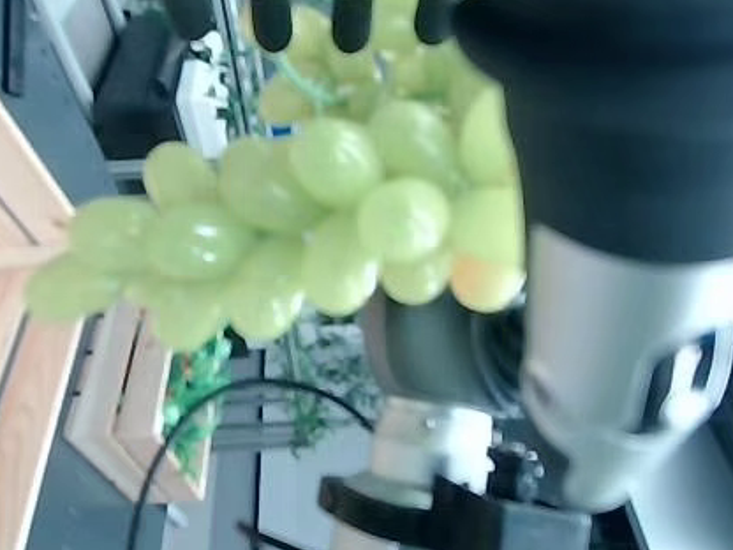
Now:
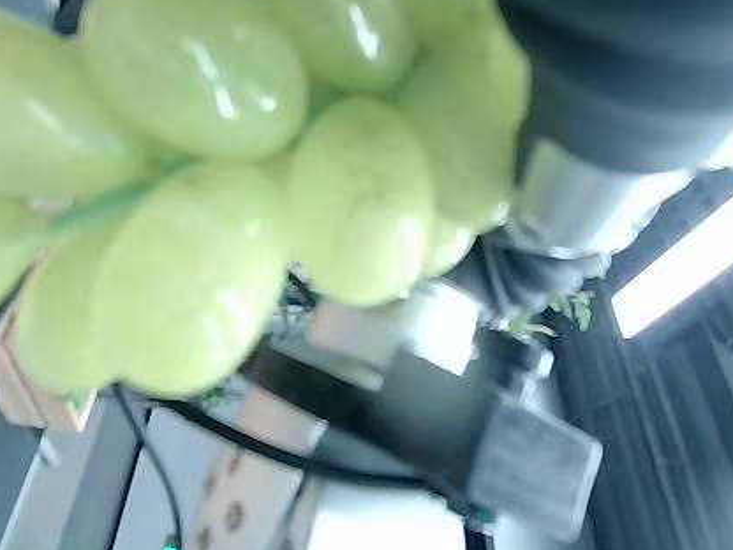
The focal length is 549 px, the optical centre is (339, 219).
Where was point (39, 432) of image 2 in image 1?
[165, 505]
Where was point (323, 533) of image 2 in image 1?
out of view
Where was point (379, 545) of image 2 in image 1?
out of view
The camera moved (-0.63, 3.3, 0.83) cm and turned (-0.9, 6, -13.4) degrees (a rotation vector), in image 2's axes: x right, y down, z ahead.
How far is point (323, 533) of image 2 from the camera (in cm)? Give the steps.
Same point in image 1: out of view, so can't triangulate
Depth: about 16.2 cm
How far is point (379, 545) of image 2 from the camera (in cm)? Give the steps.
Same point in image 1: out of view, so can't triangulate
Depth: about 17.1 cm
